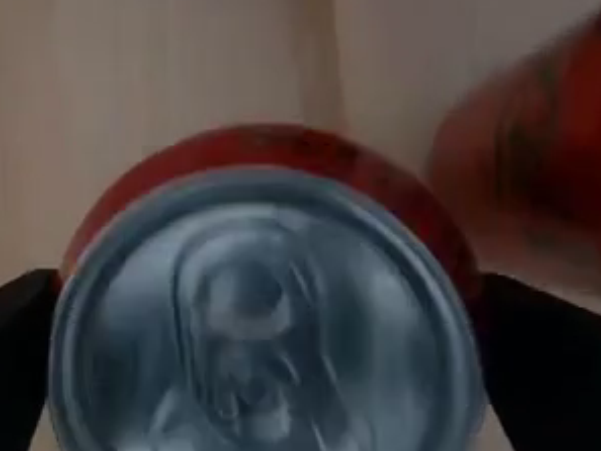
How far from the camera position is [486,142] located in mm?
159

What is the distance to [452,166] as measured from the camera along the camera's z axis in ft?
0.623

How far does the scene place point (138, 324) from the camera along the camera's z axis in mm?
87

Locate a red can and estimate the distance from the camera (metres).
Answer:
(264, 352), 0.088 metres

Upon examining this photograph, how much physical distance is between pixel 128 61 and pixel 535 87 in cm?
13.4

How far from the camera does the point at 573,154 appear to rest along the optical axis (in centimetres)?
11.3

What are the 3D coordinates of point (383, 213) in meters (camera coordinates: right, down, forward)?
(0.010, -0.002, 0.086)

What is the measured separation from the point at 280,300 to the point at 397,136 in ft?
0.455

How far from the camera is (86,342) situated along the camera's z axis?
86mm

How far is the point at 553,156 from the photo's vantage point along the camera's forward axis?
0.396 feet

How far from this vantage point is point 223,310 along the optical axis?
0.286 ft

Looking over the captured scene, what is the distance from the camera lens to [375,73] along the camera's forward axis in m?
0.215

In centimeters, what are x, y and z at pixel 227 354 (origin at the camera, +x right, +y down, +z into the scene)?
(-1.0, 1.7, 8.8)

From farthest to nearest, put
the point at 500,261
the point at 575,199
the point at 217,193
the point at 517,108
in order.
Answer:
the point at 500,261 → the point at 517,108 → the point at 575,199 → the point at 217,193

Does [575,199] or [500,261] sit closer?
[575,199]

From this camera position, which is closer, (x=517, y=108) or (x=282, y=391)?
(x=282, y=391)
